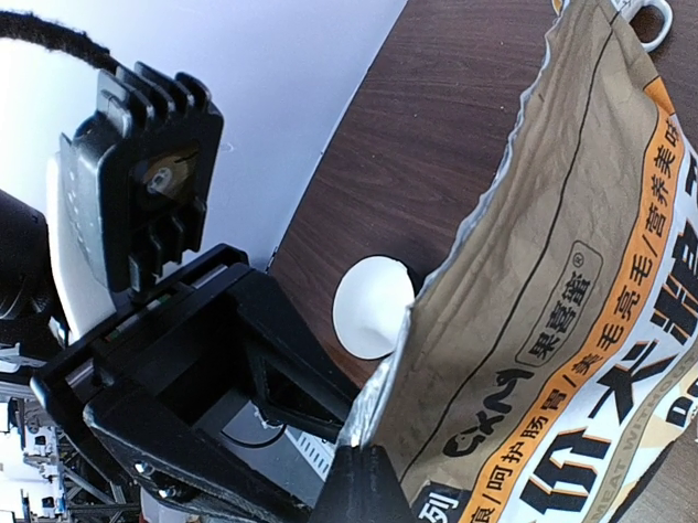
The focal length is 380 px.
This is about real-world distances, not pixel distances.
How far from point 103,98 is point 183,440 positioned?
0.087 m

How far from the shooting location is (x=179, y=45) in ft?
1.461

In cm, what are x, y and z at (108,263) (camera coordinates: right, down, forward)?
(-5.6, 0.0, 7.6)

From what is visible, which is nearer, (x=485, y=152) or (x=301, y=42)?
(x=485, y=152)

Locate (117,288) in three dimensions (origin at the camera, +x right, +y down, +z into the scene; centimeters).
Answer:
(-5.9, 0.7, 8.3)

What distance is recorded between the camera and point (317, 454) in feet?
1.562

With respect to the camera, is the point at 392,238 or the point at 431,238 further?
the point at 392,238

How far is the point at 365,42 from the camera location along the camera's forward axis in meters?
0.609

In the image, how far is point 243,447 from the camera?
0.585 metres

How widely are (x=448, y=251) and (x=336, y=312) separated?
5.77 inches

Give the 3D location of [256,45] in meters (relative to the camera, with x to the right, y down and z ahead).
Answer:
(-0.147, -0.339, 0.512)

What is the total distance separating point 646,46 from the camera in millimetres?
274

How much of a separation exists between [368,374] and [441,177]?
0.262m

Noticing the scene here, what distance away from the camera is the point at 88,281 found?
0.098 metres

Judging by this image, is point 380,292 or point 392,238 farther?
point 392,238

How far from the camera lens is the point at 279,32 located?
522 millimetres

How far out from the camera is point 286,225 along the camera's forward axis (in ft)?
2.233

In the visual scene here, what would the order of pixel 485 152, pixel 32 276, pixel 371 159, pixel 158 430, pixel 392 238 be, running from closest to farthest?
pixel 158 430
pixel 32 276
pixel 485 152
pixel 392 238
pixel 371 159

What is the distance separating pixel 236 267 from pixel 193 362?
4.1cm

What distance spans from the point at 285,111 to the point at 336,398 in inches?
22.28

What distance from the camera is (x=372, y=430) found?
0.289 ft

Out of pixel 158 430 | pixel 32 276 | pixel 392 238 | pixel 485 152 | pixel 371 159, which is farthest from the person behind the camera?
pixel 371 159

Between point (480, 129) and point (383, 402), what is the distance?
417 millimetres
